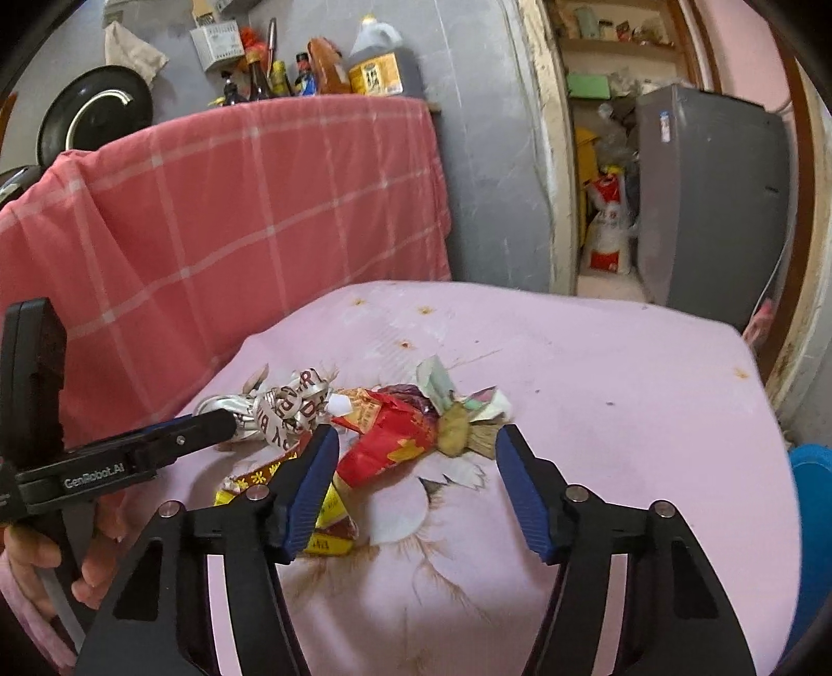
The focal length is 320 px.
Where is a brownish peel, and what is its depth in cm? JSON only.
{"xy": [455, 429], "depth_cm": 15.3}
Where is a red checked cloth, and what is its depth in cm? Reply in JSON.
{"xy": [234, 219], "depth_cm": 25.1}
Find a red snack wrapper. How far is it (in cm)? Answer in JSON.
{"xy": [395, 442], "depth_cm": 13.4}
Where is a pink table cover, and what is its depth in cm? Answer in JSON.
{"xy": [624, 395], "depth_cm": 15.5}
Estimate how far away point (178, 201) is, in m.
0.193
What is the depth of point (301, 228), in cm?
32.6
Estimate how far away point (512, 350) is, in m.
0.219
